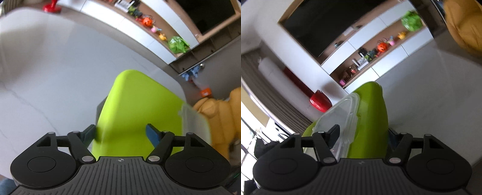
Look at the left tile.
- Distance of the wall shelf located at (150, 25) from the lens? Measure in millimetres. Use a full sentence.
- Looking through the camera, the wall shelf located at (150, 25) is about 1466 mm away.
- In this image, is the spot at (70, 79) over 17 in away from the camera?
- No.
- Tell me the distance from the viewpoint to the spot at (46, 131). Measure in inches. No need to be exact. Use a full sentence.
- The spot at (46, 131) has a depth from the camera of 9 in.
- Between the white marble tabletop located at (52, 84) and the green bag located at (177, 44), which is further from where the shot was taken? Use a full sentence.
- Of the pair the green bag located at (177, 44) and the white marble tabletop located at (52, 84), the one farther out is the green bag.
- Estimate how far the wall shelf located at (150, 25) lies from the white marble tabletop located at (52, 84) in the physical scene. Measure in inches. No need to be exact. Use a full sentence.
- The wall shelf located at (150, 25) lies at a distance from the white marble tabletop located at (52, 84) of about 69 in.
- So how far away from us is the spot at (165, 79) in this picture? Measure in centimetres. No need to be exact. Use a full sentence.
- The distance between the lens and the spot at (165, 79) is 70 cm.
